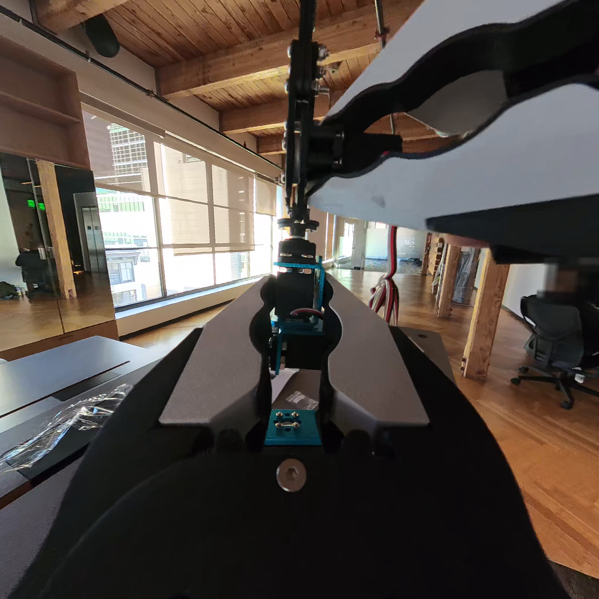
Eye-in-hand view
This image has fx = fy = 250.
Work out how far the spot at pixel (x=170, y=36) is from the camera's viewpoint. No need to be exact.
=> 2.7 m
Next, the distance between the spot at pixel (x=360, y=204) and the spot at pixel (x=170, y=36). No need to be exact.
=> 4.1 m
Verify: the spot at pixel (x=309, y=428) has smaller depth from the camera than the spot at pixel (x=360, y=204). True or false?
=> false
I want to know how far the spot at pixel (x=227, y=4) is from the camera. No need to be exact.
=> 2.3 m
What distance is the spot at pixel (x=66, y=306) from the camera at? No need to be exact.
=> 2.4 m
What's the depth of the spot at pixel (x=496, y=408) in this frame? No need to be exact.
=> 2.2 m
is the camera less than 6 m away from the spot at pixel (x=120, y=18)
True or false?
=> true
